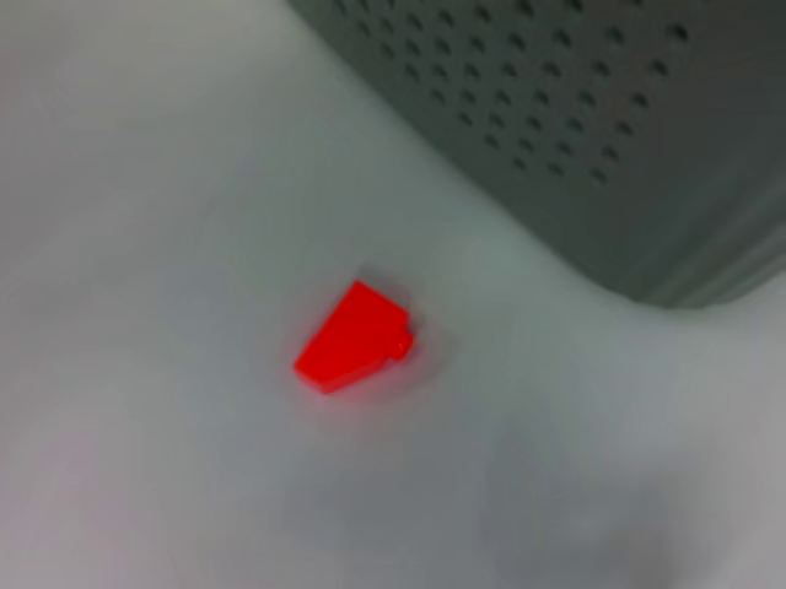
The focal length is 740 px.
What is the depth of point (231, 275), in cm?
23.7
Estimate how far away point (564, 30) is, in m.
0.14
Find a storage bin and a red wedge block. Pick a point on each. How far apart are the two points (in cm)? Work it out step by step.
Storage bin: at (588, 111), depth ≈ 15.5 cm
Red wedge block: at (354, 338), depth ≈ 21.6 cm
Offset across the image ≈ 7.3 cm
Depth offset = 21.6 - 15.5 = 6.1 cm
Total distance = √(offset across the image² + depth offset²) = √(7.3² + 6.1²) = 9.5 cm
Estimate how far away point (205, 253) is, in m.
0.24
